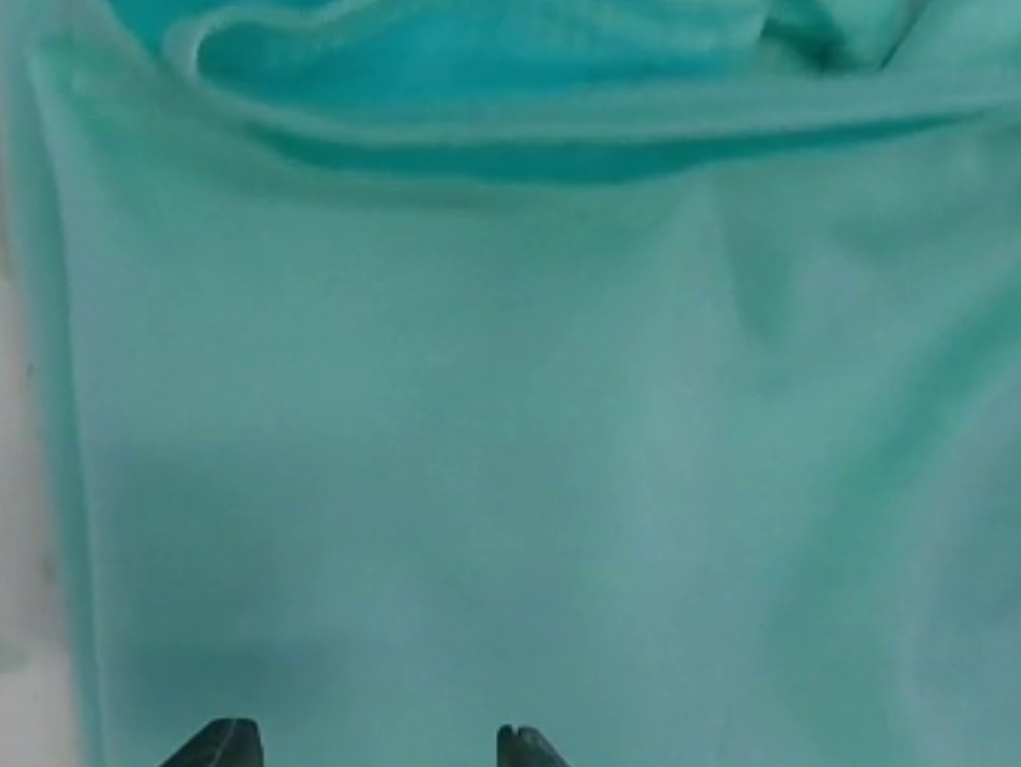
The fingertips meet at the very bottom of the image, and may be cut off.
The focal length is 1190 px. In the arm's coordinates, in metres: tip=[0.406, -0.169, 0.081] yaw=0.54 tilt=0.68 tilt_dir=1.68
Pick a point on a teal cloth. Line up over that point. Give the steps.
Teal cloth: pixel (607, 253)
Going straight down, the gripper lands at: (280, 616)
Offset right in the picture ≈ 0.055 m
Offset up in the picture ≈ 0.061 m
Picture right, in the arm's axes = (cos(yaw), sin(yaw)) = (cos(0.54), sin(0.54)) = (0.858, 0.514)
Picture up, in the arm's axes = (-sin(yaw), cos(yaw)) = (-0.514, 0.858)
Move = offset right × picture right + offset up × picture up = 0.055 × (0.858, 0.514) + 0.061 × (-0.514, 0.858) = (0.016, 0.081) m
Goal = tip + move = (0.406, -0.169) + (0.016, 0.081) = (0.422, -0.088) m
Distance to move = √(0.016² + 0.081²) = 0.083 m
Lined up before moving (within 0.02 m)? 0.083 ≥ 0.02, so no
